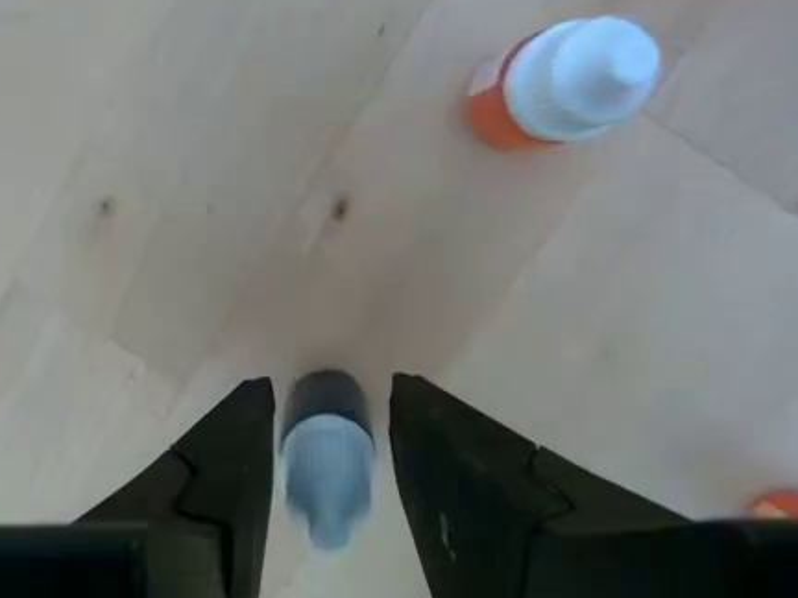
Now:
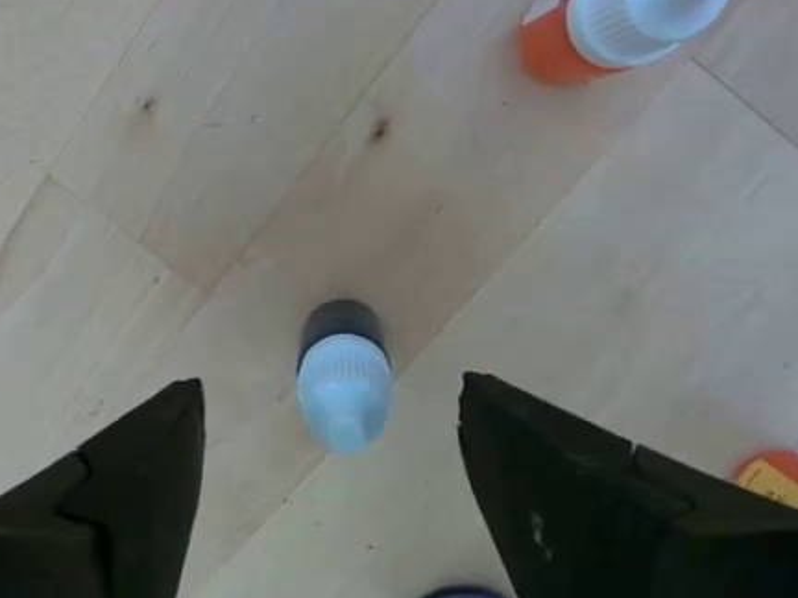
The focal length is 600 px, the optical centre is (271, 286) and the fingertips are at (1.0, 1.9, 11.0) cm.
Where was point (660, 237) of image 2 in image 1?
[633, 287]
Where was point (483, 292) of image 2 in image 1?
[463, 354]
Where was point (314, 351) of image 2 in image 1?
[294, 434]
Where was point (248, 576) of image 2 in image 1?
out of view
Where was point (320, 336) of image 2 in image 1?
[300, 417]
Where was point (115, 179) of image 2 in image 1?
[80, 280]
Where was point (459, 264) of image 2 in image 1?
[435, 329]
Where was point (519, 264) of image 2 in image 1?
[497, 325]
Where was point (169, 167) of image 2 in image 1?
[132, 263]
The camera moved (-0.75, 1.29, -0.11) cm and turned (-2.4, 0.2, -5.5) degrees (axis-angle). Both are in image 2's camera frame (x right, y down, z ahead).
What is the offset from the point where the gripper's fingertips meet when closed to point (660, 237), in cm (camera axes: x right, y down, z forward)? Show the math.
Same point in image 1: (633, 287)
Lens distortion: small
With the camera's turn undone = (633, 287) rotated by (2.4, -0.2, 5.5) degrees = (629, 296)
Shift in y = 296 - 237 = 59 px
Pixels from centre = 296 - 286 = 10 px
Depth = (focal length · move down - pixels from centre · move ahead) / shift = (600 · 1.29 - 10 · (-0.11)) / 59 = (774 - (-1.1)) / 59 = 775.1 / 59 = 13.1 cm
Right of the camera = (x - centre x) · depth / focal length = (660 - 271) · 13.1 / 600 = 8.5 cm
Down from the camera = (y - centre y) · depth / focal length = (237 - 286) · 13.1 / 600 = -1.1 cm
Offset = (right, down, depth) - fingertips = (8.5, -1.1, 13.1) - (1.0, 1.9, 11.0) = (7.5, -3.0, 2.1) cm
Would closing now pinch that exact spot? no
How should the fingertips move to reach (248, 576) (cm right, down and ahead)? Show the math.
Same point in image 1: out of view, so can't triangulate
Depth ≈ 16.0 cm
Right of the camera = (x - centre x) · depth / focal length = (248 - 271) · 16.0 / 600 = -0.6 cm
Down from the camera = (y - centre y) · depth / focal length = (576 - 286) · 16.0 / 600 = 7.7 cm
Offset = (right, down, depth) - fingertips = (-0.6, 7.7, 16.0) - (1.0, 1.9, 11.0) = (-1.6, 5.8, 5.0) cm
Would closing now pinch that exact spot? no
